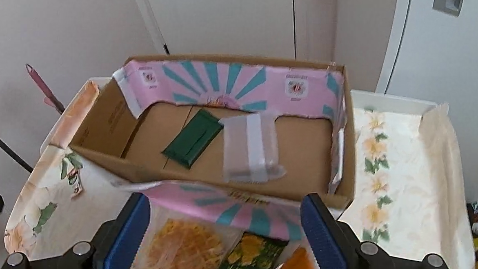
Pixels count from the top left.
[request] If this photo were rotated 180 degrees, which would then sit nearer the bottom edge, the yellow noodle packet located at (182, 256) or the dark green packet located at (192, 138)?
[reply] the dark green packet
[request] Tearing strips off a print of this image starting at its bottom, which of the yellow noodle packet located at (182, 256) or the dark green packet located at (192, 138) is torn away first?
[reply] the yellow noodle packet
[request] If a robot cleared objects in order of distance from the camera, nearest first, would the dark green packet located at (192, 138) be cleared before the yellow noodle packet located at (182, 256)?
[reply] no
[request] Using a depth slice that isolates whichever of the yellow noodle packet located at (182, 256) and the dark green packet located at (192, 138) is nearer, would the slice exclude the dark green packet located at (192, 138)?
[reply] yes
